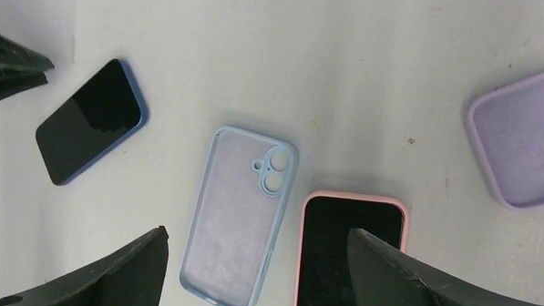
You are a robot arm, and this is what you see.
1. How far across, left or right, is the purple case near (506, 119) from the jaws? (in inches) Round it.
Right by 6 inches.
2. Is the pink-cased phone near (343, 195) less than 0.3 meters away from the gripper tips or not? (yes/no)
Yes.
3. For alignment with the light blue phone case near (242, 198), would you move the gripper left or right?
Left.
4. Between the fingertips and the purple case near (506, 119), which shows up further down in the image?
The fingertips.
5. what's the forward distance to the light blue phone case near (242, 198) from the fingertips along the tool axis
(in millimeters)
108 millimeters.
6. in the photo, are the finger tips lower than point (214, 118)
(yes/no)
Yes.
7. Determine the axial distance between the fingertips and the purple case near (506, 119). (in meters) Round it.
0.09 meters.
